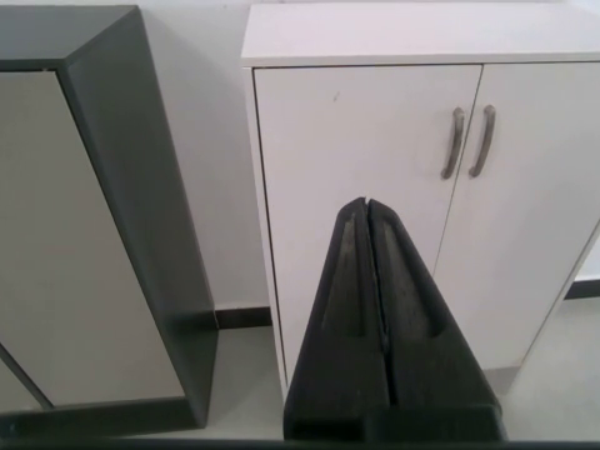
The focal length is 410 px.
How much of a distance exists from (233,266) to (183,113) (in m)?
0.398

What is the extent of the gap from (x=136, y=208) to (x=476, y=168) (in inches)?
20.19

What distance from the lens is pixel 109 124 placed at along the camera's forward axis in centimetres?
55.3

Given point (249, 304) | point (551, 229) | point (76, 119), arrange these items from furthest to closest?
point (249, 304), point (551, 229), point (76, 119)

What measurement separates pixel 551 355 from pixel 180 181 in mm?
1096

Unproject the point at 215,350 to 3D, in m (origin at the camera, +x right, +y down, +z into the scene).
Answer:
(-0.219, 0.329, 1.077)

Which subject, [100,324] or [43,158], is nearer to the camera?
[43,158]

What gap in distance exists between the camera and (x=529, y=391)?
101.5 centimetres

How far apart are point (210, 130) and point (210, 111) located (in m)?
0.038

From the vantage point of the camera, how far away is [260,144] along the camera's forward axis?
1.776ft

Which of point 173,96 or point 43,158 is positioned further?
point 173,96

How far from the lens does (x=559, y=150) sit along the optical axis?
1.895ft

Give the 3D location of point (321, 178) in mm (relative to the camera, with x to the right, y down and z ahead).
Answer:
(32, -68, 588)

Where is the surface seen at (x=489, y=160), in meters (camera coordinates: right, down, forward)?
(0.282, -0.096, 0.583)

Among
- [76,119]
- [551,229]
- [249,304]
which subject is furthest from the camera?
[249,304]

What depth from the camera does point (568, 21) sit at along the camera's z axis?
1.957 feet

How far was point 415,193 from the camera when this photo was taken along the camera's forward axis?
61.8 centimetres

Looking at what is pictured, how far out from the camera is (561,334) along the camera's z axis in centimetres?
113.5

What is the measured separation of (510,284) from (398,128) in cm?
44.8

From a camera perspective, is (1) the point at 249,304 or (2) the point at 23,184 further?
(1) the point at 249,304

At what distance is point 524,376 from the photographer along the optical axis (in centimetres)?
104.1

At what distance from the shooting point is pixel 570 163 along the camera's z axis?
1.943 feet

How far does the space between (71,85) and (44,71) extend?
2.7 centimetres
